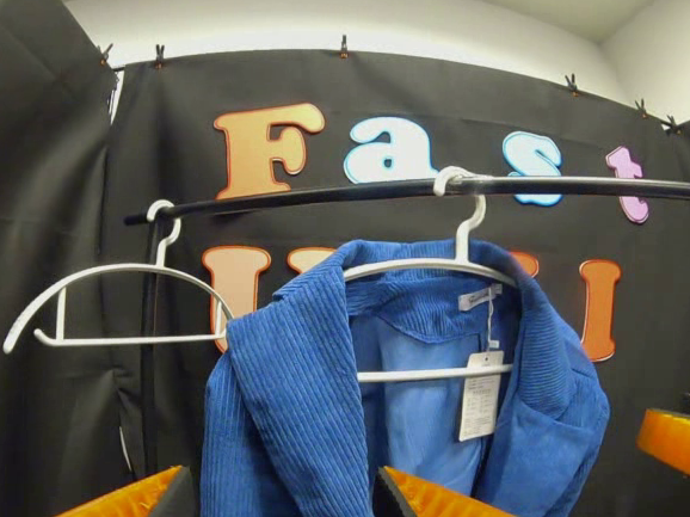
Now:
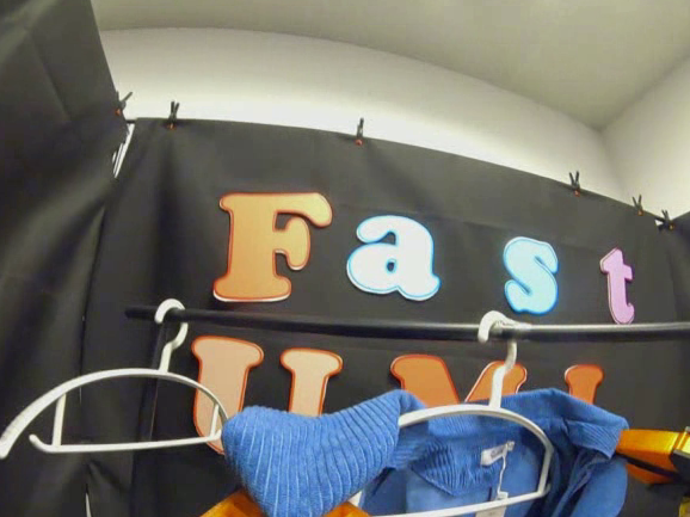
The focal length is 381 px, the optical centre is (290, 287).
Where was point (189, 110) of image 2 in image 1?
[175, 49]
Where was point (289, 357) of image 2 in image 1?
[295, 257]
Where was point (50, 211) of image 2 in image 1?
[53, 158]
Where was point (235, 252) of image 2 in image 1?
[234, 165]
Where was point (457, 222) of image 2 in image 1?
[452, 119]
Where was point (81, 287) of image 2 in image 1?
[94, 223]
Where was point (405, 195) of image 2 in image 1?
[396, 98]
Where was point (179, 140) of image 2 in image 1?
[169, 76]
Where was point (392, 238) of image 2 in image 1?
[386, 137]
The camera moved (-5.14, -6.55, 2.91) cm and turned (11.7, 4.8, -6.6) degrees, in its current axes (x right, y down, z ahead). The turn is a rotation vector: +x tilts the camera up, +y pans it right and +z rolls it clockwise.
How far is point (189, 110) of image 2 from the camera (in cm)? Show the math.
In image 1: (175, 49)
Lens distortion: too large to triangulate
Depth by eye ≈ 108.2 cm
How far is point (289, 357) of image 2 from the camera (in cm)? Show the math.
In image 1: (295, 257)
Lens distortion: too large to triangulate
Depth by eye ≈ 77.2 cm
